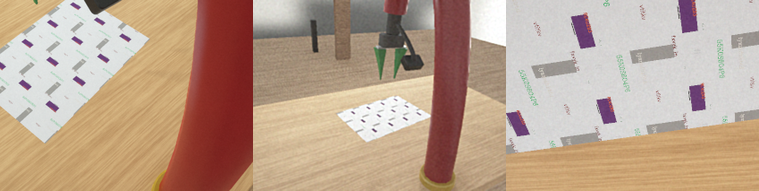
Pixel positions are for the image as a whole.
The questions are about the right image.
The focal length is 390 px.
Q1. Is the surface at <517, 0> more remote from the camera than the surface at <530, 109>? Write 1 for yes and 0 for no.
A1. 0

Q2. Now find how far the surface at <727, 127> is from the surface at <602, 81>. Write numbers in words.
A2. eleven centimetres

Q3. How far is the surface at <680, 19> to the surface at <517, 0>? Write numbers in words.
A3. ten centimetres

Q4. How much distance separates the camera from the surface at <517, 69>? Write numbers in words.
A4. twenty-eight centimetres

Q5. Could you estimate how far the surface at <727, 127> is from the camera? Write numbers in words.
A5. thirty-one centimetres

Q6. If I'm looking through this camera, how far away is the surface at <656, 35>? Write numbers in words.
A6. twenty-six centimetres

